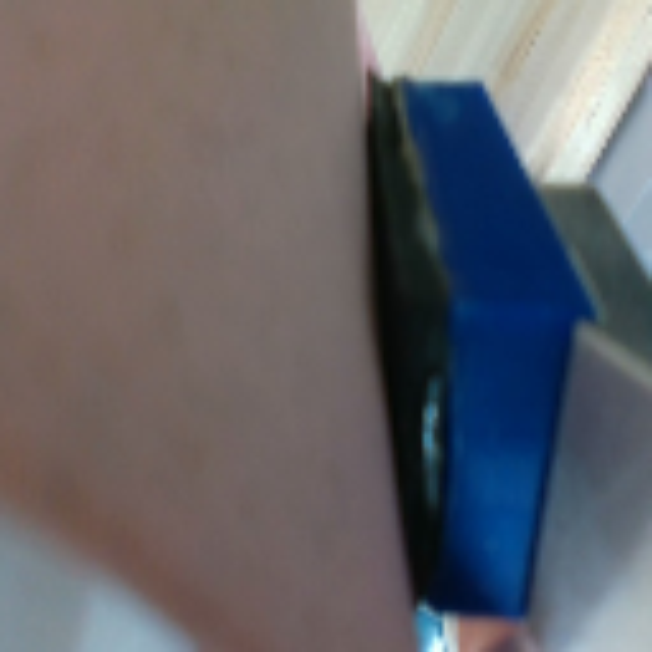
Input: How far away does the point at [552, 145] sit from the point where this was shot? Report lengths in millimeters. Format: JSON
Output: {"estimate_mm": 708}
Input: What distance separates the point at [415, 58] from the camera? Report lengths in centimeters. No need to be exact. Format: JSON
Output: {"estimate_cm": 67}
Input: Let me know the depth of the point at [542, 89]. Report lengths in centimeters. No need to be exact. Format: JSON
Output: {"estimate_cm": 68}
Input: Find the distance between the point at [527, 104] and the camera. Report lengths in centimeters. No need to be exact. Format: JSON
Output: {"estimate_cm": 68}
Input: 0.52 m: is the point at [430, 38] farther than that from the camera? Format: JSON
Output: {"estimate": true}
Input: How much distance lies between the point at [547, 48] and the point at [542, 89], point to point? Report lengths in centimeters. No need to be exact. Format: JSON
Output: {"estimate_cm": 3}
